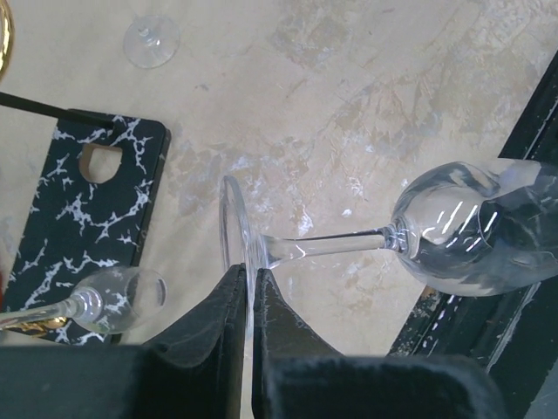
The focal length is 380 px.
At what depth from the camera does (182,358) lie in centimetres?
6.5

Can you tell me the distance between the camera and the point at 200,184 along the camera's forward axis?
0.43 meters

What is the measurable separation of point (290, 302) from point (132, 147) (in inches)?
9.79

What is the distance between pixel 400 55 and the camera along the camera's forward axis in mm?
439

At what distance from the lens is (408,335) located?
15.11 inches

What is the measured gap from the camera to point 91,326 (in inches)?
11.35

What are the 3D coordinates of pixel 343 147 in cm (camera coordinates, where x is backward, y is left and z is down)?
(-42.5, -7.2, -7.0)

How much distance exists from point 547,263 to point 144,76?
45.6 centimetres

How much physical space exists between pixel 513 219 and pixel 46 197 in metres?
0.45

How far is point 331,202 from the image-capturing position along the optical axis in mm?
414

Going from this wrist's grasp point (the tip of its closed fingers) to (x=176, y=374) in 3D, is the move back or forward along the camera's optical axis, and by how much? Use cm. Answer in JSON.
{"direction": "back", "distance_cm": 10.6}

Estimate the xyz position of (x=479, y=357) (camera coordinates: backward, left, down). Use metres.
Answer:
(-0.373, -0.200, 0.148)

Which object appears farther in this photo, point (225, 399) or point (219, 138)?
point (219, 138)

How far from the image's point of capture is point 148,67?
1.527ft

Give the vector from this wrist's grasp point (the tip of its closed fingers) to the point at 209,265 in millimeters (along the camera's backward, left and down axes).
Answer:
(-265, 66, 37)

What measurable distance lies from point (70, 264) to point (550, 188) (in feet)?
1.42

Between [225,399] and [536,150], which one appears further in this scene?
[536,150]

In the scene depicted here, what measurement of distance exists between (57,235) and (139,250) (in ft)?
0.32

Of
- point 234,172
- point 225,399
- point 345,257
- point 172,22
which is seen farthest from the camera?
point 172,22

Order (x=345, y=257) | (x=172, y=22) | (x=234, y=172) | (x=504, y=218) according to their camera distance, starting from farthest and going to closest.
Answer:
(x=172, y=22)
(x=234, y=172)
(x=345, y=257)
(x=504, y=218)

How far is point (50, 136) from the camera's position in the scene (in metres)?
0.46

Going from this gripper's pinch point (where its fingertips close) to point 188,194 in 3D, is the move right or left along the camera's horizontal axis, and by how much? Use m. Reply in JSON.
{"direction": "left", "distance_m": 0.094}

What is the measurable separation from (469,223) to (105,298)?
263mm

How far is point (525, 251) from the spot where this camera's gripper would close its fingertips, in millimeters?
119

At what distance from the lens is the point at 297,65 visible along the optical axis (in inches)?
17.65

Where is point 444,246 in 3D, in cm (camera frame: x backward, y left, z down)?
(-16.6, -7.3, 1.6)

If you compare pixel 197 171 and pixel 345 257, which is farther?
pixel 197 171
